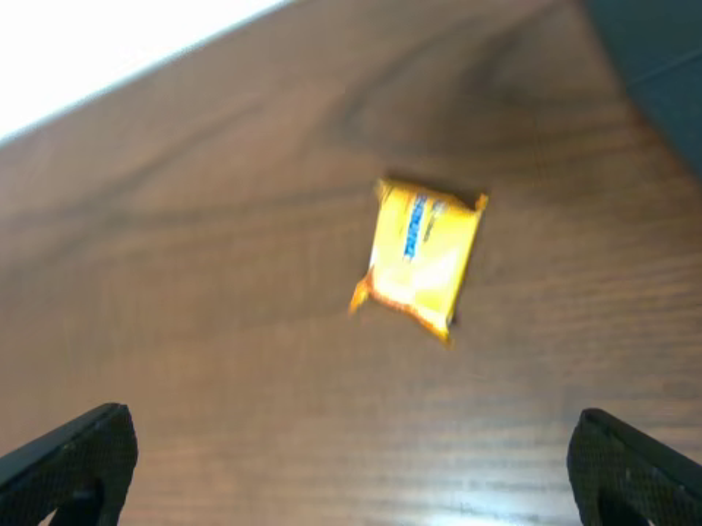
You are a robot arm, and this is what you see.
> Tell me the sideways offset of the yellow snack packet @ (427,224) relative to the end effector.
0.039 m right
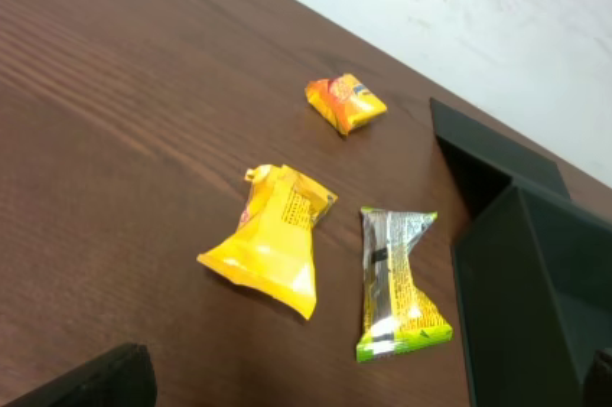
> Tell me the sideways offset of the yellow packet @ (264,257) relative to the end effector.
0.053 m left
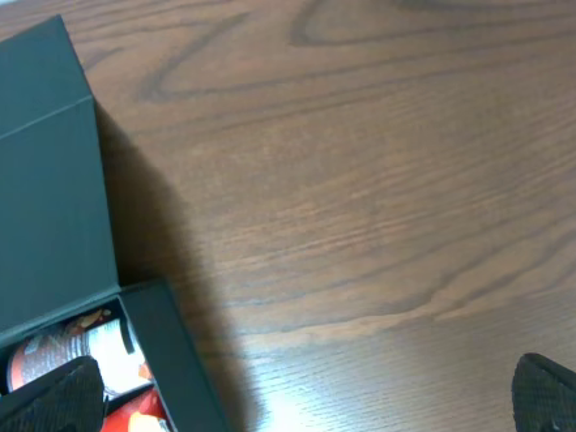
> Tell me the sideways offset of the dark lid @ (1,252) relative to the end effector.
0.228 m left
